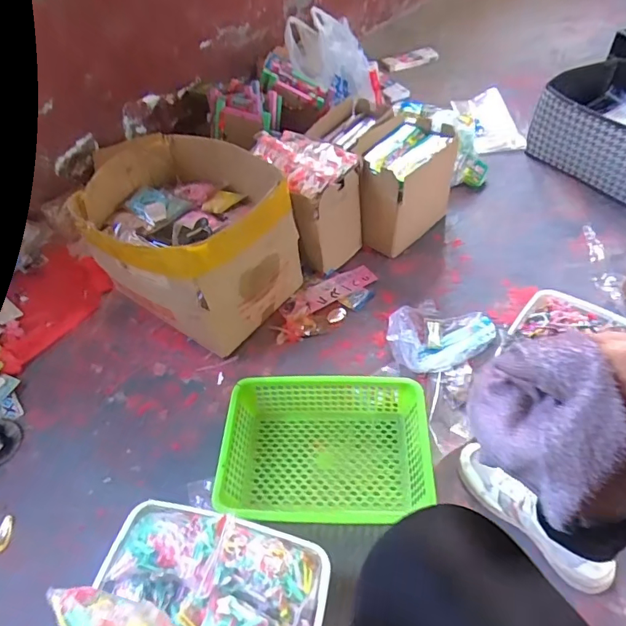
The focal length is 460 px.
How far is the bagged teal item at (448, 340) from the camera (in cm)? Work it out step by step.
Edge pixels: (387, 326), (496, 337)
Actual size: about 21.9 cm
Apparent size = sqrt((496 - 387)^2 + (337 - 326)^2) = 110 px
Depth = focal length * actual size / apparent size = 460 * 21.9 / 110 = 91.6 cm
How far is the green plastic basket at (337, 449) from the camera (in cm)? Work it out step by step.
Edge pixels: (218, 456), (432, 454)
Actual size: about 35.4 cm
Apparent size = sqrt((432 - 218)^2 + (456 - 454)^2) = 214 px
Depth = focal length * actual size / apparent size = 460 * 35.4 / 214 = 76.1 cm
